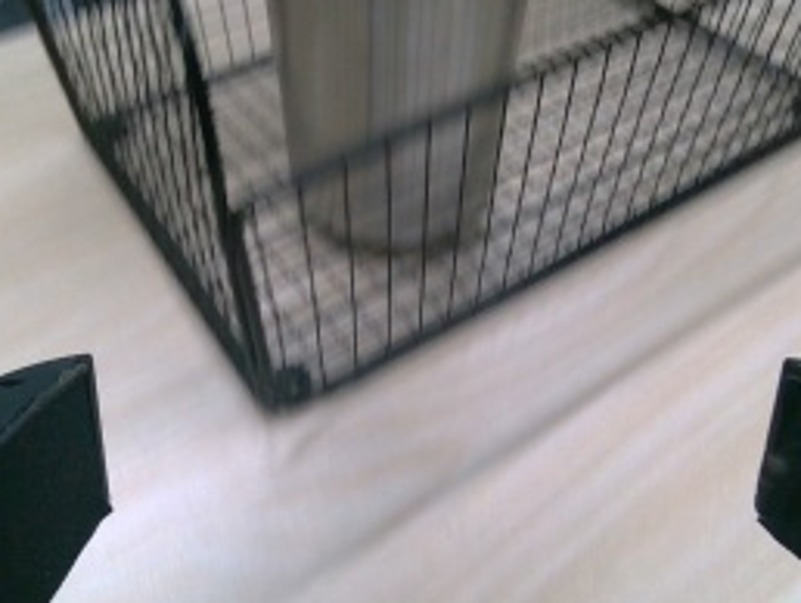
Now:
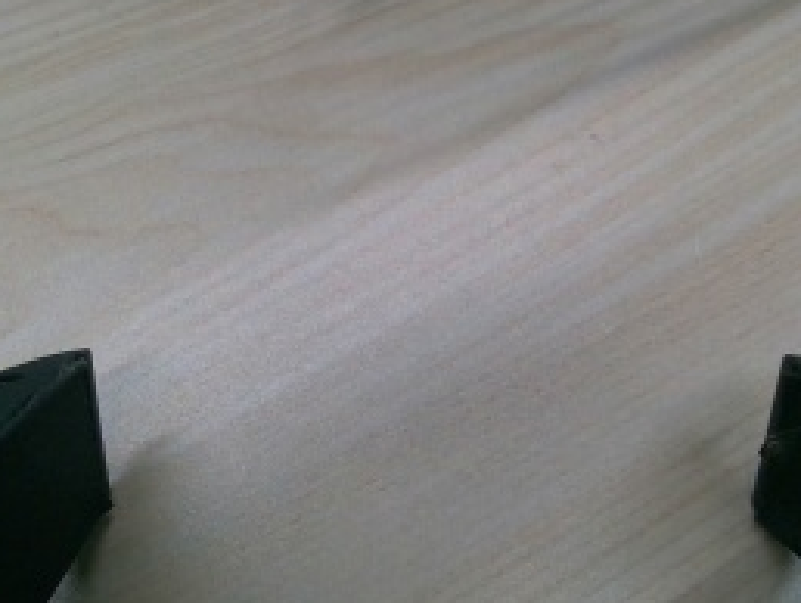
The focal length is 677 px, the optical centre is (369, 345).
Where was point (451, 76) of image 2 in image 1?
[370, 486]
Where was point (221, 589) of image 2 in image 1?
out of view
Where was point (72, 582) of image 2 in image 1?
out of view
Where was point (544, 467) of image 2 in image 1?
out of view
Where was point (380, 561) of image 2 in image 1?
out of view
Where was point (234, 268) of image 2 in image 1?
out of view
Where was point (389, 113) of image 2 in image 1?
[333, 518]
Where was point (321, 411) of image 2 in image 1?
out of view
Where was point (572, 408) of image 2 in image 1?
out of view
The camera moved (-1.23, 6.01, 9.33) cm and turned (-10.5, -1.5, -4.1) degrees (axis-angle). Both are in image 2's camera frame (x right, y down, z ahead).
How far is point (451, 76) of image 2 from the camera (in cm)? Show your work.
Match in image 1: (370, 486)
Lens distortion: small
Corrected for the turn = (370, 486) rotated by (10.5, 1.5, 4.1) degrees = (382, 360)
Parallax in y = 360 − 76 = 284 px
Pixels from centre = 360 − 345 = 15 px
Depth = (focal length × move down − pixels from centre × move ahead) / parallax = (677 × 6.01 − 15 × 9.33) / 284 = (4068.77 − 139.95) / 284 = 3928.82 / 284 = 13.8 cm
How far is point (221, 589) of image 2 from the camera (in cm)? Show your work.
Match in image 1: out of view, so can't triangulate
Depth ≈ 9.5 cm
